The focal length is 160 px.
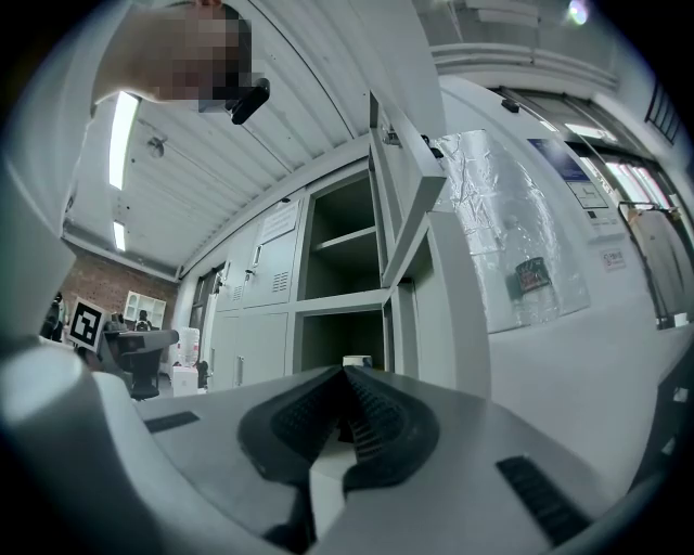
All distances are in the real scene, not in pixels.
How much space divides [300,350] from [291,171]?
5.823ft

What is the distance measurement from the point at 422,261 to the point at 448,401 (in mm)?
110

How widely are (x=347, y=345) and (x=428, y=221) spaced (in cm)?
68.4

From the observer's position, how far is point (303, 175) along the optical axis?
1373mm

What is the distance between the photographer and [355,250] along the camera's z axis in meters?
0.56

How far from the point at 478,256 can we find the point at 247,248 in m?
0.86

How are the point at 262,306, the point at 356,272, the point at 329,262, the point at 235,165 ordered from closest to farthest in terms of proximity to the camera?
the point at 262,306 → the point at 329,262 → the point at 356,272 → the point at 235,165

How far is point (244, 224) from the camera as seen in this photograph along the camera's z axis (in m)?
1.87

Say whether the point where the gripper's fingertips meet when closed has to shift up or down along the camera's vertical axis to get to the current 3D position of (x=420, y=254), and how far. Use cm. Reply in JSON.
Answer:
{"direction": "up", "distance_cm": 7.4}

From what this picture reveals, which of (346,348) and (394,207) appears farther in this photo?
(346,348)

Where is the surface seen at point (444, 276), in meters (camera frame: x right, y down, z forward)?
(0.051, -0.002, 0.078)

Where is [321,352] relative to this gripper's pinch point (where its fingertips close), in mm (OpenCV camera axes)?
(-76, 181, 395)

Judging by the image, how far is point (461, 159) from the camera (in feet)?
1.30

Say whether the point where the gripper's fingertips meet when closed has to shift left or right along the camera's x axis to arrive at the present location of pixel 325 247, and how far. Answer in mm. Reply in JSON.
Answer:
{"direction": "left", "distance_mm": 64}

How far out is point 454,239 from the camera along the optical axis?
84 millimetres

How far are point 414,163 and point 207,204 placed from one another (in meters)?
2.60

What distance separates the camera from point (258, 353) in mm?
449

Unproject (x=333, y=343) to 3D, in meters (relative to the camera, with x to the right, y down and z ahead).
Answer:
(-0.051, 0.231, 0.583)

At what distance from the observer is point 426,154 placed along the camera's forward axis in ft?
0.37

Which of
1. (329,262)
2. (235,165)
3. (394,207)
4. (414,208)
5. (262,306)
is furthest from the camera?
(235,165)

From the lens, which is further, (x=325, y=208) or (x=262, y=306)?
(x=325, y=208)

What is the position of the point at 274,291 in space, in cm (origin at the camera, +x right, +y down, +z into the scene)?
(-23.1, 3.3, 49.9)

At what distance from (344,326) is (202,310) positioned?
322.8 cm

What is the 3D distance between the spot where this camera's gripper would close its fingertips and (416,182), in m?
0.15

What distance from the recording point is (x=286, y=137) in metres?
1.14

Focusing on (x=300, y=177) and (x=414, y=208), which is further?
(x=300, y=177)

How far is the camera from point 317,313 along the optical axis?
417 mm
